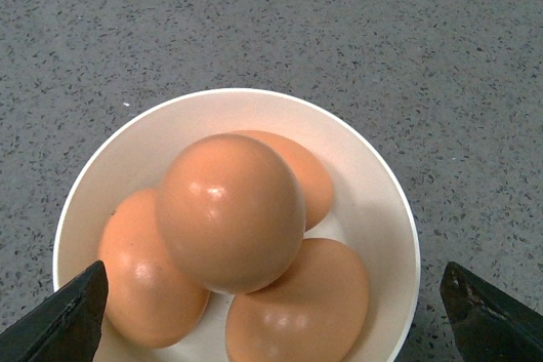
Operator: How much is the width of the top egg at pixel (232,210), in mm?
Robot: My estimate is 39 mm.
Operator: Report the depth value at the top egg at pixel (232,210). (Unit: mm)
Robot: Approximately 100 mm.
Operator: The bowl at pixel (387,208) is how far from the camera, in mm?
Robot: 140 mm, roughly.
